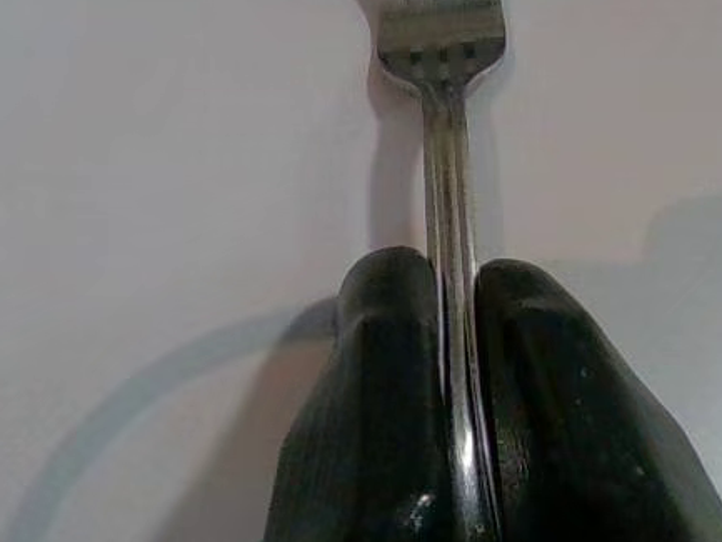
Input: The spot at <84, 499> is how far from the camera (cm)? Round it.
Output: roughly 10 centimeters
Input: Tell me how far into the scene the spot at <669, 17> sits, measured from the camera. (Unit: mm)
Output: roughly 123 millimeters
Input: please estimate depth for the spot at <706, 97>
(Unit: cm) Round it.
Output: roughly 12 centimeters
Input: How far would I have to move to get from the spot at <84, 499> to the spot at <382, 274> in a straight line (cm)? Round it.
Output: roughly 6 centimeters
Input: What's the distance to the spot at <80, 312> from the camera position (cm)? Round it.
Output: roughly 11 centimeters
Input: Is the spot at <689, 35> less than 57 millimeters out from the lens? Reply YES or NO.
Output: NO
